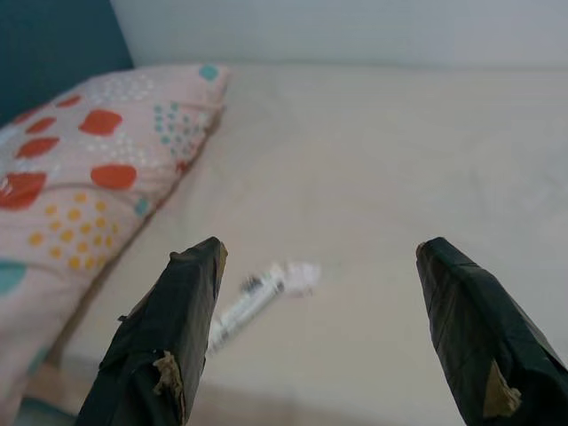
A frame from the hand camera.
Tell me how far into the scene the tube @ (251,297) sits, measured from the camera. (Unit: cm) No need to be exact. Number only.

46

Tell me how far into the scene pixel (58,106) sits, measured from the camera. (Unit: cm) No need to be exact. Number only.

60

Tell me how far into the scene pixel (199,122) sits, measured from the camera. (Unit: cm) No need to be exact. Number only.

66

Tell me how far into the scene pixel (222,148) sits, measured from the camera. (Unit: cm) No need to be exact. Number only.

73

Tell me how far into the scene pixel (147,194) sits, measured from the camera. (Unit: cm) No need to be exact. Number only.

53

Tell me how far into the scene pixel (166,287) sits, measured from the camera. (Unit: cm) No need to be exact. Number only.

8

